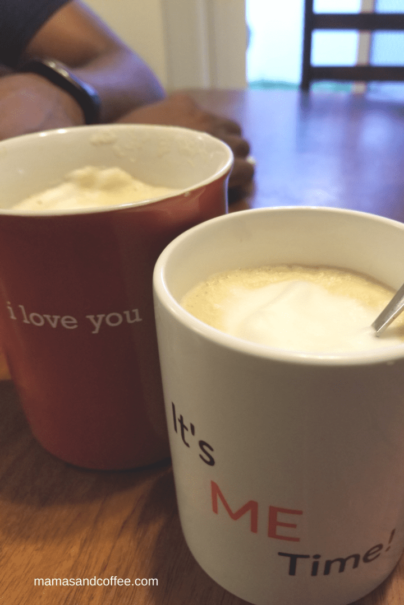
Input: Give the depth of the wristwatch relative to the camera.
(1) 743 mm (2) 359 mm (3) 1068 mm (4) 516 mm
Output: (4)
